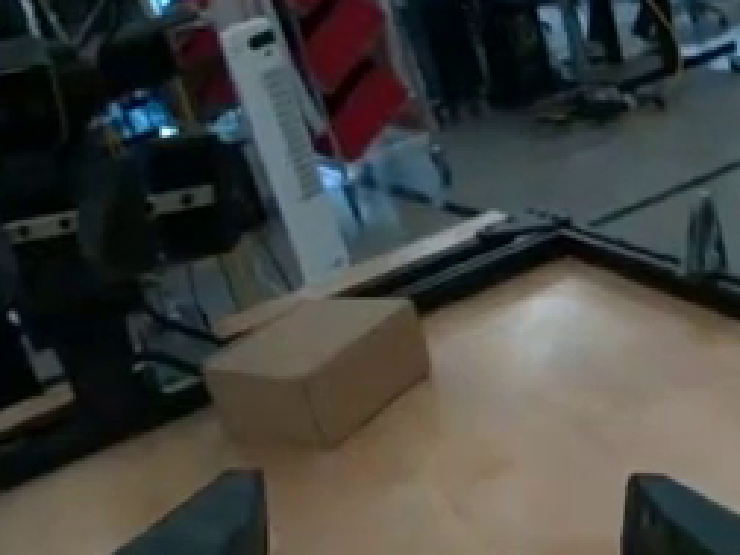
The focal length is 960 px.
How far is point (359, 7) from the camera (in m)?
3.766
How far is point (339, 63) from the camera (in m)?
3.826
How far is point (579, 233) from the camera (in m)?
0.741
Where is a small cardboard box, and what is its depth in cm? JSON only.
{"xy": [318, 368], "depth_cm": 56.7}
